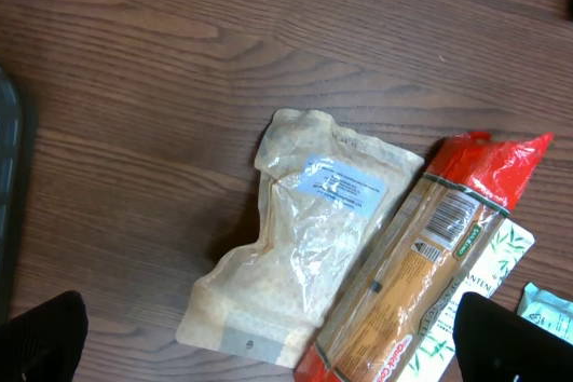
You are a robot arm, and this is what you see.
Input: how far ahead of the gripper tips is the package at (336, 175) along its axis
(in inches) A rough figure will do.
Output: 7 in
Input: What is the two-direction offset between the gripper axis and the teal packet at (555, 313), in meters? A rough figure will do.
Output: Right 0.28 m, down 0.18 m
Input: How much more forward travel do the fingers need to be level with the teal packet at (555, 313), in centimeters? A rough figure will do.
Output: 18 cm
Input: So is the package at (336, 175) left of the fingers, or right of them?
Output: Right
